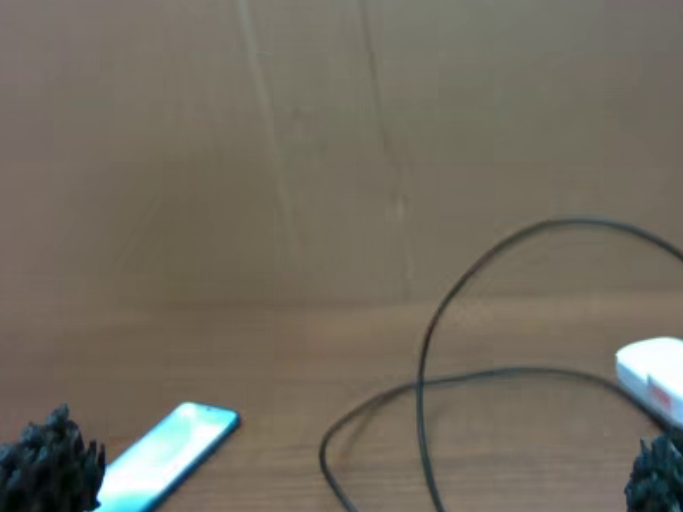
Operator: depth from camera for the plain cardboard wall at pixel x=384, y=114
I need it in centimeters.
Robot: Roughly 61.1 centimeters
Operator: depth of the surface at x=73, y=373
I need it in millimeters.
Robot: Roughly 682 millimeters
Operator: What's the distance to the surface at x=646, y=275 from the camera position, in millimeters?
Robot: Roughly 581 millimeters
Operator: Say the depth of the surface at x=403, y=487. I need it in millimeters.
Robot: Roughly 405 millimeters
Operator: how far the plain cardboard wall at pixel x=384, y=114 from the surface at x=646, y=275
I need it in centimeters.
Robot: Roughly 33.4 centimeters
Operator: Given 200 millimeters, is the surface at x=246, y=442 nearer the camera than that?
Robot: No
